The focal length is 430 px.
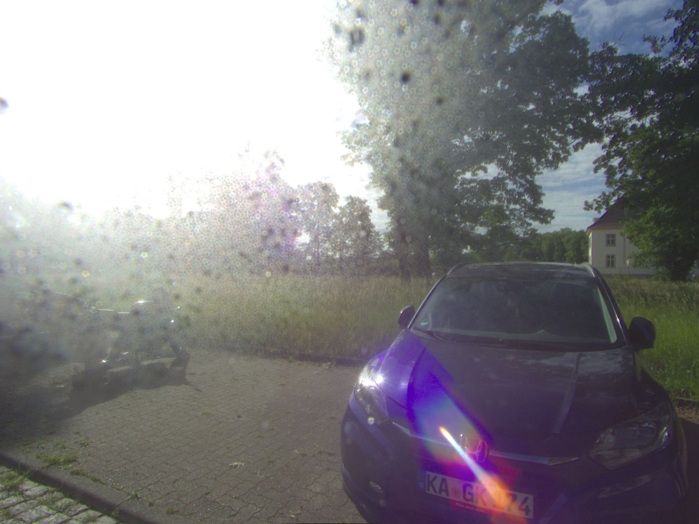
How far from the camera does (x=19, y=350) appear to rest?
7.62 m

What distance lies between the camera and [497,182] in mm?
26497

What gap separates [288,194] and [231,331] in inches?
1941

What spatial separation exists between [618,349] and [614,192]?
172ft

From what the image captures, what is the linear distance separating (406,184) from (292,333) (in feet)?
47.5

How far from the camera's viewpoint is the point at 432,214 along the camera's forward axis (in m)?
22.5

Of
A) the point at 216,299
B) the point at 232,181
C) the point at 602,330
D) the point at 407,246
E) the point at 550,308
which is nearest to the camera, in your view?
the point at 602,330

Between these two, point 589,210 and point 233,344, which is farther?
point 589,210

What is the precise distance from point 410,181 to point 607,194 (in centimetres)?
3200

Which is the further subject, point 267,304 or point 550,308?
point 267,304

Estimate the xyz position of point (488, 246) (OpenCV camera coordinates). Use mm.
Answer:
(8913, -917, 28181)

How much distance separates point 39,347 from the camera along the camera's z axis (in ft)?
25.9

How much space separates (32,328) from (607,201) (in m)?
48.4

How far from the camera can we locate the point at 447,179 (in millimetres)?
28826

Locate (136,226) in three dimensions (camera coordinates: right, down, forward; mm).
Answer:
(-37335, -5954, 73255)

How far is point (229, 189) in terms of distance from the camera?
57.8 m

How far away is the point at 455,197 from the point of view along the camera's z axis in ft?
88.0

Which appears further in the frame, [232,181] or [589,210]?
[232,181]

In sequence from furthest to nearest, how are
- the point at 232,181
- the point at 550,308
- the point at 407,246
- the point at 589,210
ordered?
the point at 232,181
the point at 589,210
the point at 407,246
the point at 550,308

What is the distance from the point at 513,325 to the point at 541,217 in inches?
999

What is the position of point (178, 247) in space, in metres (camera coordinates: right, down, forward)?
(-23.06, -1.86, 56.47)

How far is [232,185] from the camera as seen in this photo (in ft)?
189

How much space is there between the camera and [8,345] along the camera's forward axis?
323 inches
